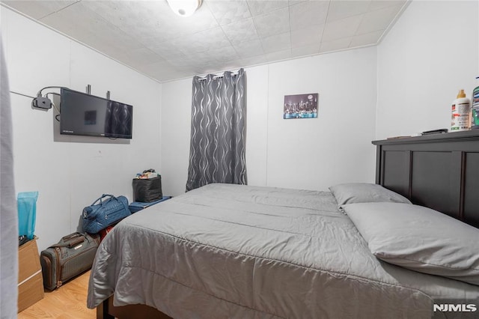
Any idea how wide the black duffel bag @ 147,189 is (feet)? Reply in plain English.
roughly 1.0 feet
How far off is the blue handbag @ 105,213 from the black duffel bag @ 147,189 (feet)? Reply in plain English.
1.7 feet
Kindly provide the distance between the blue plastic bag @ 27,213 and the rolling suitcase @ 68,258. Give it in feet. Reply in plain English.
About 1.4 feet, straight-line.
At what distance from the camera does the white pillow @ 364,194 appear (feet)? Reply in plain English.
4.6 feet, roughly.
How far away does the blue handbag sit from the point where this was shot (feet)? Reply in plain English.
That's 6.3 feet.
